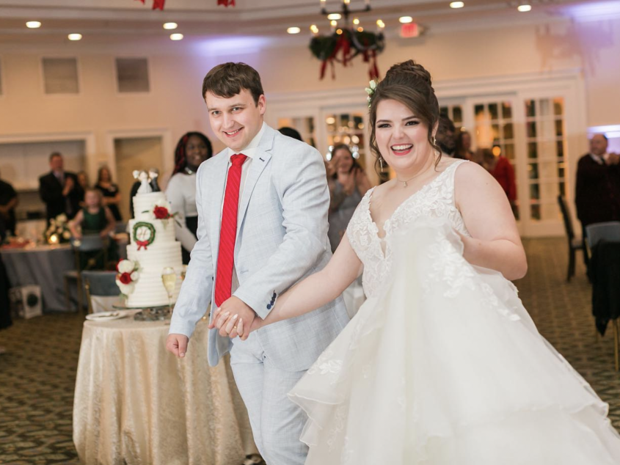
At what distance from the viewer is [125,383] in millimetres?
3892

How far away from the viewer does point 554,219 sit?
13509 mm

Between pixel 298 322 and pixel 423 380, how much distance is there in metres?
0.85

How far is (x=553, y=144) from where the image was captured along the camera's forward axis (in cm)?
1336

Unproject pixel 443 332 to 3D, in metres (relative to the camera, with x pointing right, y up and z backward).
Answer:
(0.30, -0.23, -1.86)

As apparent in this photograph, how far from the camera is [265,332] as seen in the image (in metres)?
2.64

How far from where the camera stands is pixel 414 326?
6.29 feet

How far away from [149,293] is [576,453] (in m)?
2.66

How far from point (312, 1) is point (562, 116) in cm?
487

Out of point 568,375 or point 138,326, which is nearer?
point 568,375

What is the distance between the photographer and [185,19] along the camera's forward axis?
11068mm

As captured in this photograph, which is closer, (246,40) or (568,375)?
(568,375)

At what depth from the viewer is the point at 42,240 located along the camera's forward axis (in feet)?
33.0

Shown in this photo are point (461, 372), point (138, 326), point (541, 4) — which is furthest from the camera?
point (541, 4)

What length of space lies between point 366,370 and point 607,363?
4.16 metres

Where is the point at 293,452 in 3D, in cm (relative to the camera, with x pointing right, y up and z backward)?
(-5, -69, -257)

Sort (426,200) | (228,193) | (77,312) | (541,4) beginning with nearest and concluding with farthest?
(426,200), (228,193), (77,312), (541,4)

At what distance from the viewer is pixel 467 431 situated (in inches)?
70.5

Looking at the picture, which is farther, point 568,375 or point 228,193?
point 228,193

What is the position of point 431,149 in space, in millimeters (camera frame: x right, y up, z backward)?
(339, 233, -2292)

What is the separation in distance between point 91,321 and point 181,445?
76 centimetres

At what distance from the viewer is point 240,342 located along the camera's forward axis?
9.00 feet

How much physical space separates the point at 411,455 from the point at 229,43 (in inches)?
491
